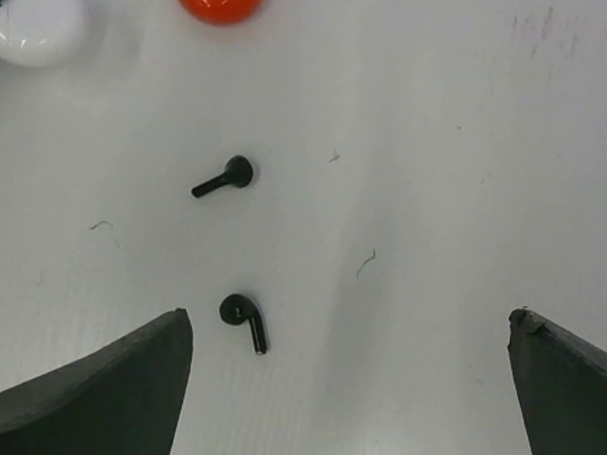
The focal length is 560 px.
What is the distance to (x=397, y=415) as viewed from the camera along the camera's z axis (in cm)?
27.0

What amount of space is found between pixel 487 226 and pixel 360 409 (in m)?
0.117

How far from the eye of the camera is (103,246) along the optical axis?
0.288 metres

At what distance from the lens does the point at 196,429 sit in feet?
0.878

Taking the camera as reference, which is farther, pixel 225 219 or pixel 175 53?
pixel 175 53

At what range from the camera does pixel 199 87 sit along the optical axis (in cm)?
30.8

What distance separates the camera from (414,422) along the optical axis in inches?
10.59

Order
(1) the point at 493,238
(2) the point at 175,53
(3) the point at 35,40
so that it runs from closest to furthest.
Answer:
1. (3) the point at 35,40
2. (1) the point at 493,238
3. (2) the point at 175,53

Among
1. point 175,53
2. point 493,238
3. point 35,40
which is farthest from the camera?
point 175,53

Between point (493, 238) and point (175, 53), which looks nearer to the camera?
point (493, 238)

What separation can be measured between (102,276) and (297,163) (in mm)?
113

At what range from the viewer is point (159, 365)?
0.127 m

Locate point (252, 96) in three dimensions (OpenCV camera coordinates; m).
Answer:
(-0.027, -0.070, 0.308)

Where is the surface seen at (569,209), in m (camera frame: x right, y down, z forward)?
(0.146, -0.010, 0.296)

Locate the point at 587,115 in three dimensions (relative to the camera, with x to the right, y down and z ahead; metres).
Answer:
(0.163, -0.065, 0.309)

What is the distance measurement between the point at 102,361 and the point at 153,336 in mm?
17

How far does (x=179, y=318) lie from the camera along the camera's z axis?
0.143 meters

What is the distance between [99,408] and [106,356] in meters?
0.014

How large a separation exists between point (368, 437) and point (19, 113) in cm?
24.2

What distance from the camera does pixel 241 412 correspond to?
27.0cm

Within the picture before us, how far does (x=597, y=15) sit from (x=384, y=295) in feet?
0.705

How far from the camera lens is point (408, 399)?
0.891ft

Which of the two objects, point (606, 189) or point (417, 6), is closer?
point (606, 189)
